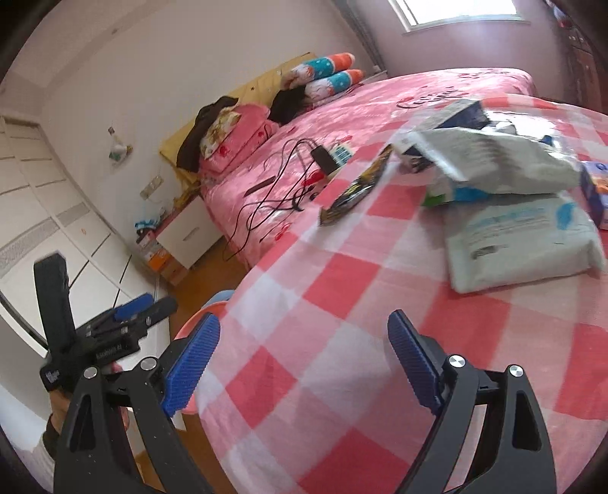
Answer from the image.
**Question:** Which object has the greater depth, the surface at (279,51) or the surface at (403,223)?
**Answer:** The surface at (279,51).

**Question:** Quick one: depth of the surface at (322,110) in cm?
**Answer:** 144.7 cm.

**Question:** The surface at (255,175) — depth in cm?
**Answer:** 105.7 cm.

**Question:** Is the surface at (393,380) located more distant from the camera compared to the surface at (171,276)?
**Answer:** Nope.

